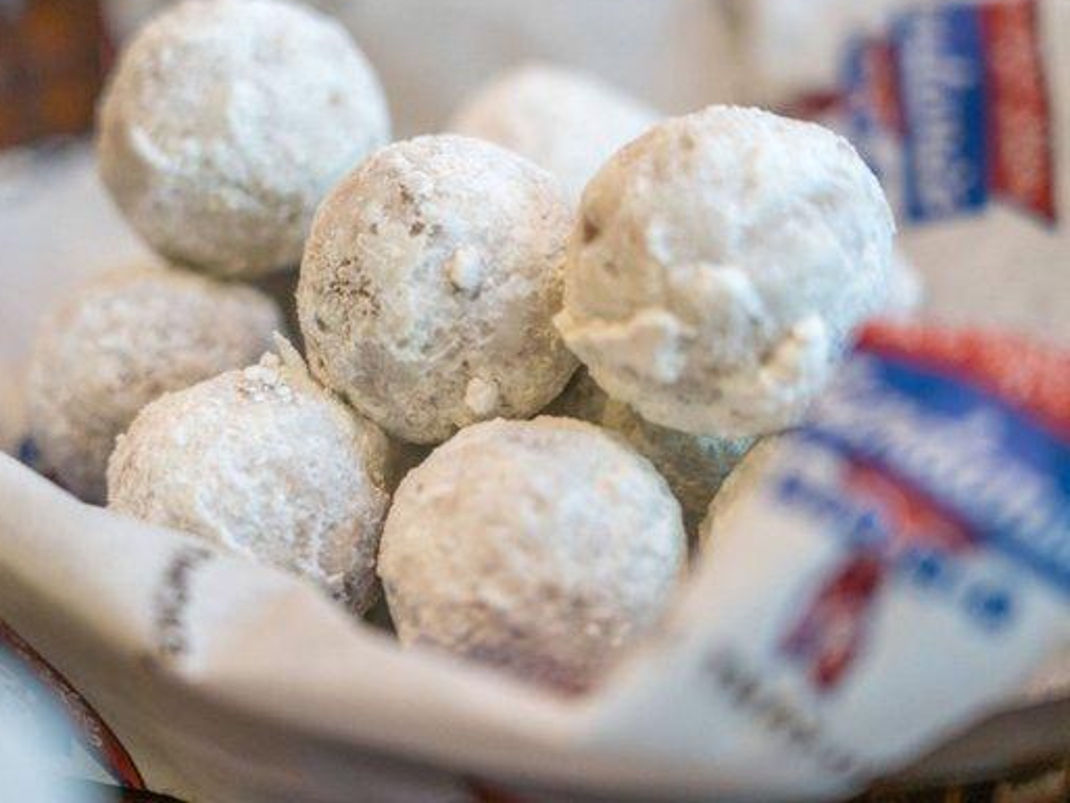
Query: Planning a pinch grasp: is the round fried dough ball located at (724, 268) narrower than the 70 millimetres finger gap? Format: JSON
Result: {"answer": true}
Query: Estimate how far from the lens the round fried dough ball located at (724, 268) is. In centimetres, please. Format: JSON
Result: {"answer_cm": 25.8}
